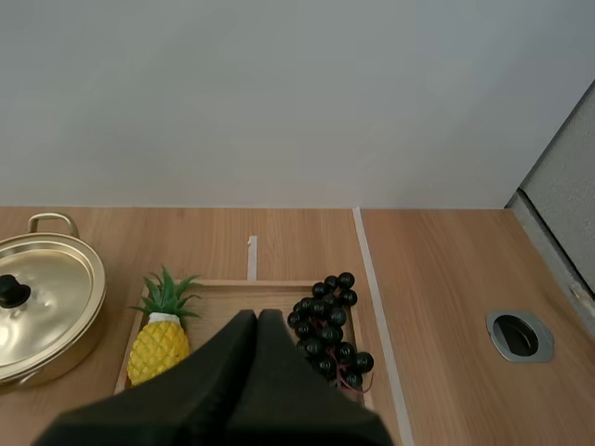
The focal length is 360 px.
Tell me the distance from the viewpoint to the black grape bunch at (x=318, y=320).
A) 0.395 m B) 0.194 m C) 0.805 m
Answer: A
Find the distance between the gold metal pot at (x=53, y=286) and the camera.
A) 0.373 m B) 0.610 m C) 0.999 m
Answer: A
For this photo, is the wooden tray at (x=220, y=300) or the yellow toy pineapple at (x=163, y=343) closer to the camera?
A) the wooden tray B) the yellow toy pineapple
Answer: B
